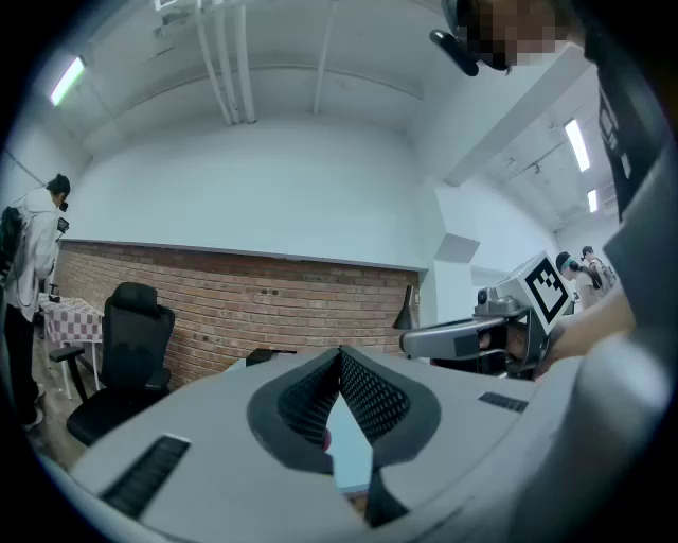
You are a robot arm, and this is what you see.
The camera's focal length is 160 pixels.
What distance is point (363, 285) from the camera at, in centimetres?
109 centimetres.

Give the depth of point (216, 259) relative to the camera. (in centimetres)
93 centimetres.

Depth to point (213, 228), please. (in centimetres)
84 centimetres.

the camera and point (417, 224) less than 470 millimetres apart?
No.

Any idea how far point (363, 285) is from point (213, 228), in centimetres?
106 centimetres.

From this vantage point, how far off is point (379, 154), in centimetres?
124 centimetres.

